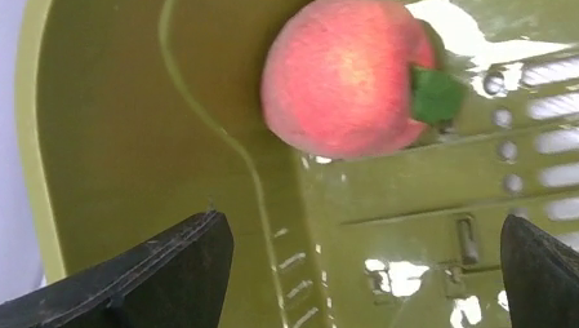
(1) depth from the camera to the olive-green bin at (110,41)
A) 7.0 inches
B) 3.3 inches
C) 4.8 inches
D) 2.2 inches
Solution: A)
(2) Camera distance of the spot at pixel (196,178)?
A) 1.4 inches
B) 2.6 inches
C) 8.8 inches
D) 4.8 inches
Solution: C)
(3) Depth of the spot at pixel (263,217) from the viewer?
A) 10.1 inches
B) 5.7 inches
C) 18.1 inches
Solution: A)
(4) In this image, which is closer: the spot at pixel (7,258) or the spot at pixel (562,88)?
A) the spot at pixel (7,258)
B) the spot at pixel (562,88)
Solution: B)
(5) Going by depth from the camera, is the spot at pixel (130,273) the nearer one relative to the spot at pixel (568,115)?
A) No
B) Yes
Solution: B)
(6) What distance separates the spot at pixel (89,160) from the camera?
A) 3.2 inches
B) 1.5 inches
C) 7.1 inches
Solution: C)
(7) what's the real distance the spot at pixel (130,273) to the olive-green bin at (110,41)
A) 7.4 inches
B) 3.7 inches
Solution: B)
